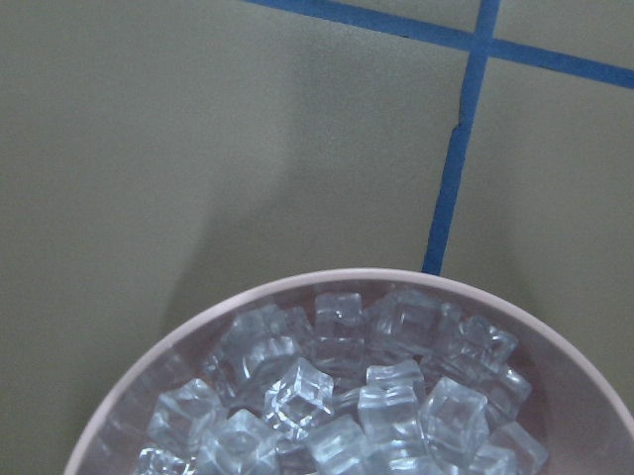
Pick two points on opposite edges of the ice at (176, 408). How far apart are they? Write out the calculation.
Actual span ≈ 2.3 cm
Edge pixels: (160, 395), (203, 431)
Apparent span = √((203 - 160)² + (431 - 395)²) = 56 px
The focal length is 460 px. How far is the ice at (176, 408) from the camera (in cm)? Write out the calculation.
Depth = focal length × actual span / apparent span = 460 × 2.3 / 56 = 18.9 cm
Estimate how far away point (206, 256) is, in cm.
24.1
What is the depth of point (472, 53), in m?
0.243
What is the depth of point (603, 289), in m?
0.245
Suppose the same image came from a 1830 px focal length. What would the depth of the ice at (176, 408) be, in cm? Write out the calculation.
Depth = focal length × actual span / apparent span = 1830 × 2.3 / 56 = 75.2 cm
